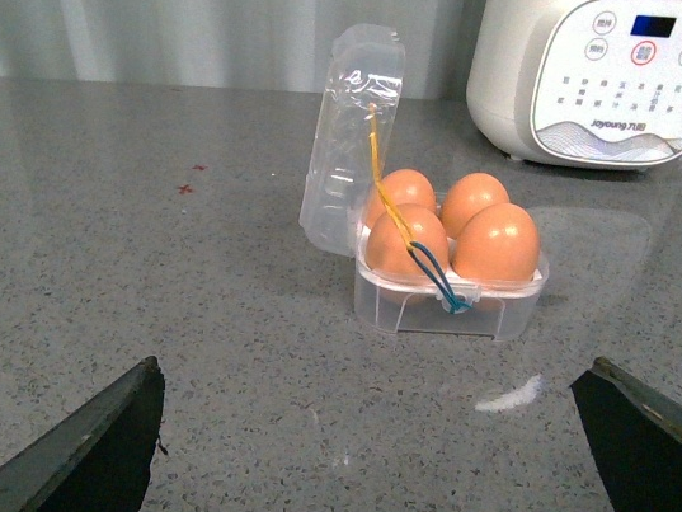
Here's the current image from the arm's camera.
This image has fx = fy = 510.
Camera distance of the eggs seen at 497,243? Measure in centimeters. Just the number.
24.7
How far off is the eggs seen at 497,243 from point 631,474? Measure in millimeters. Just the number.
169
